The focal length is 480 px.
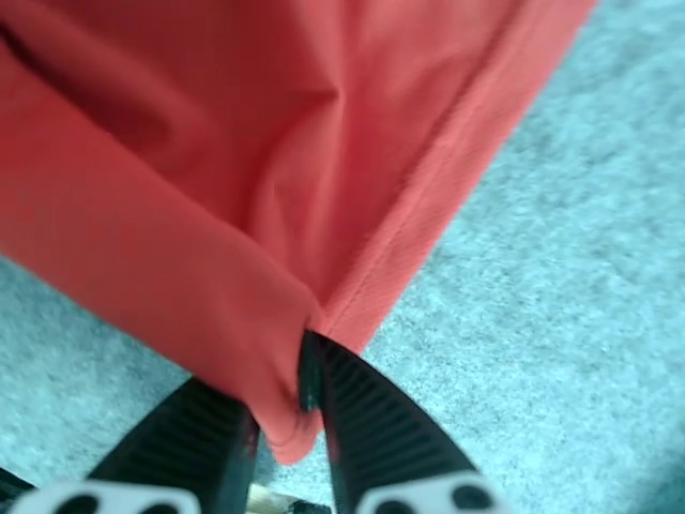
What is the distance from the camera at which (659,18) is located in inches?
5.54

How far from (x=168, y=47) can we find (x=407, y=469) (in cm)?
11.8

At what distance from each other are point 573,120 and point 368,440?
118 mm

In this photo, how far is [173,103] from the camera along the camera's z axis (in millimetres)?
133

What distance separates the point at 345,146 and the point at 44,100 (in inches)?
3.23

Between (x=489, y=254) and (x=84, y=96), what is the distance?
0.132 m

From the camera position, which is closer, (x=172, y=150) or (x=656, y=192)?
(x=172, y=150)

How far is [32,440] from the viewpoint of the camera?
189 millimetres

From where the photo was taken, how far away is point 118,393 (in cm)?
18.2

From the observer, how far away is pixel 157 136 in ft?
0.442

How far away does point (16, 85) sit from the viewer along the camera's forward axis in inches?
5.06

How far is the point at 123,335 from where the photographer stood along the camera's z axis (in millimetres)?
174

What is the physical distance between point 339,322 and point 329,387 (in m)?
0.044

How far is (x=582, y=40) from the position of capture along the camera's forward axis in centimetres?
14.3

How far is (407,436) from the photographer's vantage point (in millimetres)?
91

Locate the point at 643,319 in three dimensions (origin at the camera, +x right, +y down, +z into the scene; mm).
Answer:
(106, 22, 174)

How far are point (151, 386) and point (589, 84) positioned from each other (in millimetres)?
181

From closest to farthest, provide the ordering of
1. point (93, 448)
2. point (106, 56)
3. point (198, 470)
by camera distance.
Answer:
point (198, 470) < point (106, 56) < point (93, 448)

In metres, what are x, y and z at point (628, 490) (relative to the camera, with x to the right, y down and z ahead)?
(0.118, 0.098, 0.203)

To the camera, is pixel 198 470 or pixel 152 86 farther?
pixel 152 86

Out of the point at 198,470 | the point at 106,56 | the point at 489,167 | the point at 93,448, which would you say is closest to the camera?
the point at 198,470

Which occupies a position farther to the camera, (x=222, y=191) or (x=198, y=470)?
(x=222, y=191)

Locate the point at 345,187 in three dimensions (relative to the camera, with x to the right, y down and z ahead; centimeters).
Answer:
(-0.1, -2.1, 14.3)
